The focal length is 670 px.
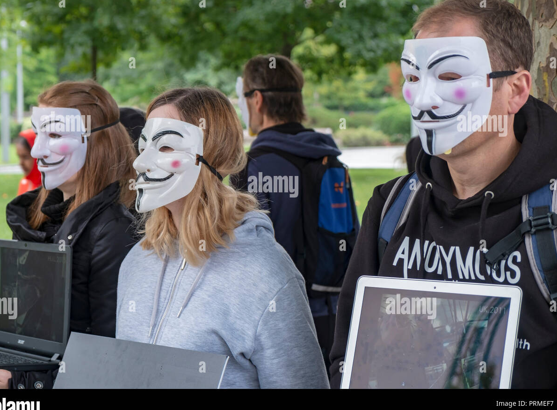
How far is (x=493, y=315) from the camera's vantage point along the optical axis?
1651 mm

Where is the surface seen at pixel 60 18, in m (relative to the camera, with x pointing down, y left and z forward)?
(-2.64, 3.09, 9.44)

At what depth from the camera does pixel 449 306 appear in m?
1.70

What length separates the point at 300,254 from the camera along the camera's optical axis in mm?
4231

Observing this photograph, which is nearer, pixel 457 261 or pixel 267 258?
pixel 457 261

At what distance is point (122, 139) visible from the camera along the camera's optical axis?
3.53 metres

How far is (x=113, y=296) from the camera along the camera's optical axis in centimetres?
298

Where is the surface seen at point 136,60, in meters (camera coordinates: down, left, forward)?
(-3.55, 3.49, 16.39)

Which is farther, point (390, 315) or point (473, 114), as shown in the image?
point (473, 114)

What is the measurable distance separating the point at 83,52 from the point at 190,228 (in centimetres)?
787

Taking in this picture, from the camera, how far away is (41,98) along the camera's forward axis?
11.6 ft

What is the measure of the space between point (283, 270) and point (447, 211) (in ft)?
2.08

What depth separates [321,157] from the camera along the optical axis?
4.37 meters

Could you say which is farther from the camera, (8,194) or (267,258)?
(8,194)

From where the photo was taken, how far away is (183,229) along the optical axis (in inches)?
98.4

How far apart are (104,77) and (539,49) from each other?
18652mm

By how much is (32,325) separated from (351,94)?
22.8 metres

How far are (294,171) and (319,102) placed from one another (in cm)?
2114

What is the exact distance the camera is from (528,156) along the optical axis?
1.95 m

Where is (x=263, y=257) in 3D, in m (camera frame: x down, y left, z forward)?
(0.19, 0.06, 2.40)

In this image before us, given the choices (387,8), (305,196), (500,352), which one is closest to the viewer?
(500,352)

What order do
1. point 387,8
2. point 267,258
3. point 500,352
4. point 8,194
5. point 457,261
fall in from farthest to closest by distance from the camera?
1. point 8,194
2. point 387,8
3. point 267,258
4. point 457,261
5. point 500,352
